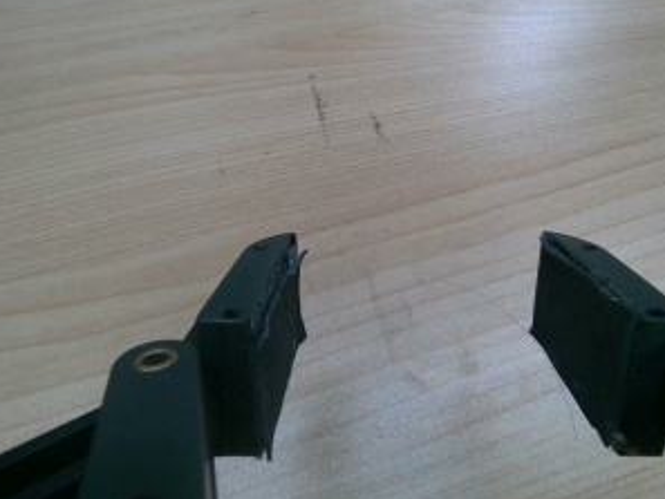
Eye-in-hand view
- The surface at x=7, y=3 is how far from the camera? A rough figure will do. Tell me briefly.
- Relative to the camera, the surface at x=7, y=3 sits at a depth of 0.26 m.
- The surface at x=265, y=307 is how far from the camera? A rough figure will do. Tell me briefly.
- Relative to the camera, the surface at x=265, y=307 sits at a depth of 0.08 m.
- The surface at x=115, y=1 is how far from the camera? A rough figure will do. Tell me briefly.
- Relative to the camera, the surface at x=115, y=1 sits at a depth of 0.25 m.
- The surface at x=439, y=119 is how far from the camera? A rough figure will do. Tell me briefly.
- Relative to the camera, the surface at x=439, y=119 sits at a depth of 0.19 m.
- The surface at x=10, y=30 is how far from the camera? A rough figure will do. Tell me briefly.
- Relative to the camera, the surface at x=10, y=30 sits at a depth of 0.24 m.
